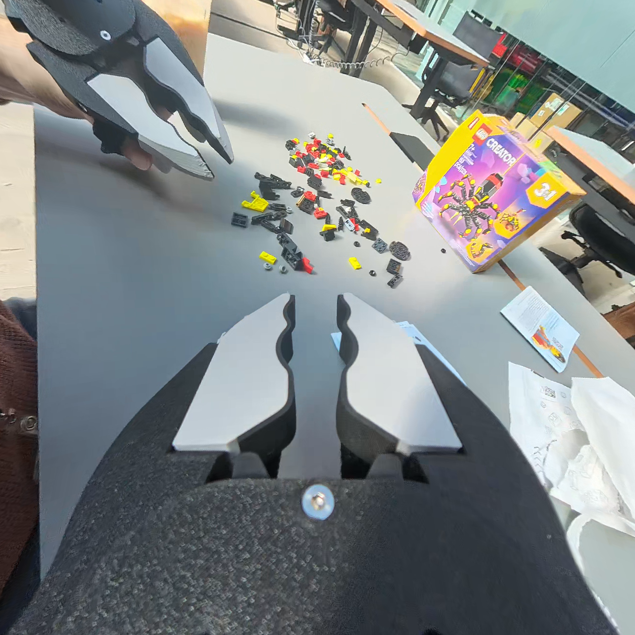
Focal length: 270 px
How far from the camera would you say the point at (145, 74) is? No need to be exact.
0.21 meters

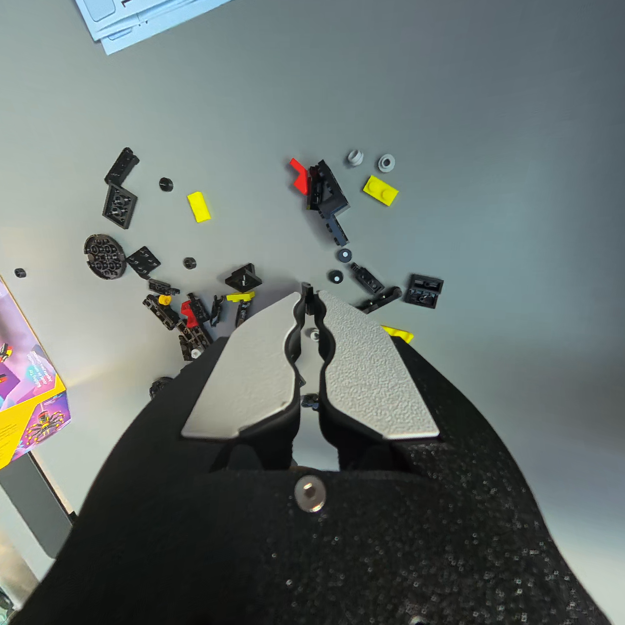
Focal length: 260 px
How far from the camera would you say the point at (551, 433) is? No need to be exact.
0.15 meters

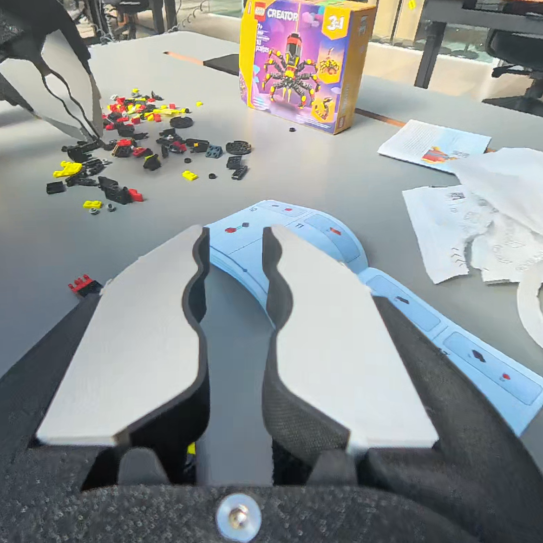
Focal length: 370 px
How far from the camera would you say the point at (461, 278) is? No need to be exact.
0.31 meters

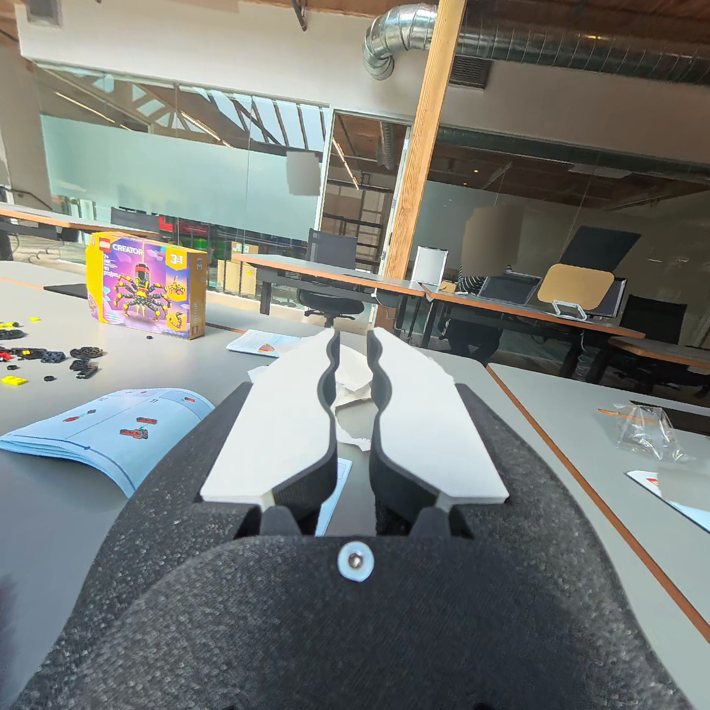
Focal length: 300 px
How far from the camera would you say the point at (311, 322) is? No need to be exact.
3.66 meters

